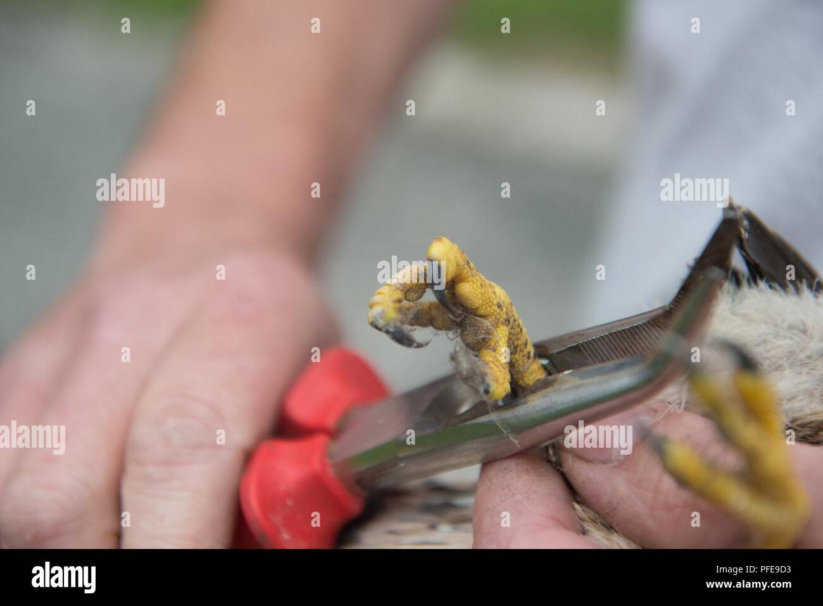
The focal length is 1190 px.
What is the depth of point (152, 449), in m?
0.29
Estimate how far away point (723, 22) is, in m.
0.33
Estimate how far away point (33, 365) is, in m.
0.35
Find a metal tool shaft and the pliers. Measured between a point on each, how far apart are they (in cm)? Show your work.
Metal tool shaft: pixel (517, 422), depth ≈ 23.3 cm
Pliers: pixel (454, 414), depth ≈ 24.9 cm
Offset in the image plane ≈ 1.2 cm
Depth offset = 24.9 - 23.3 = 1.6 cm
Total distance = √(offset in the image plane² + depth offset²) = √(1.2² + 1.6²) = 2.0 cm
